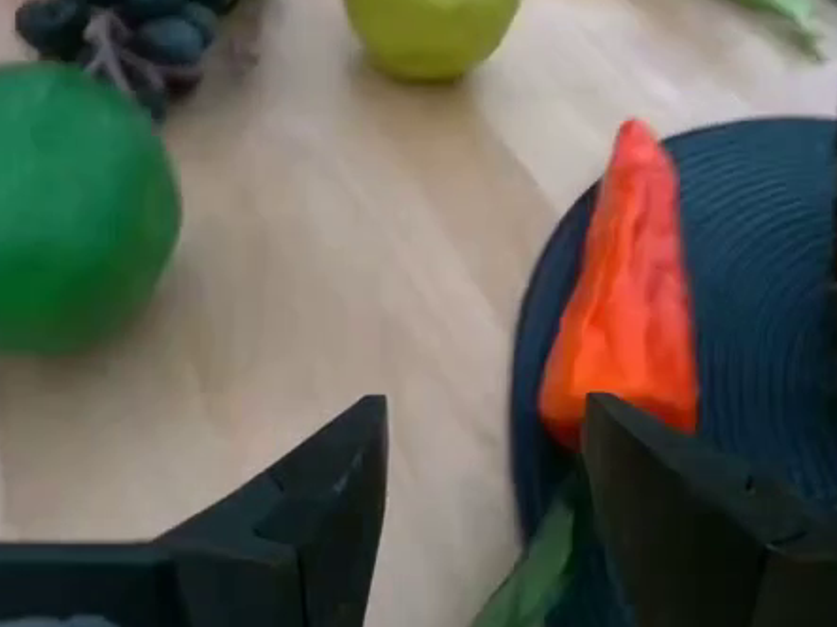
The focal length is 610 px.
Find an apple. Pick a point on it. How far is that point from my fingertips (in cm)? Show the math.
Where the fingertips would meet: at (485, 417), depth ≈ 10.9 cm
Apple: at (429, 16), depth ≈ 23.5 cm
Forward = object depth − fingertip depth = 23.5 − 10.9 = 12.6 cm
Right of the fingertips ≈ -0.9 cm
Down from the fingertips ≈ -13.3 cm
Total distance = √(forward² + right² + down²) = √(12.6² + (-0.9)² + (-13.3)²) = 18.3 cm
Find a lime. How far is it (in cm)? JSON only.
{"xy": [14, 195], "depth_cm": 13.0}
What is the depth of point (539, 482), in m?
0.17
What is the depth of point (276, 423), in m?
0.17
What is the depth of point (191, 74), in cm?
22.5
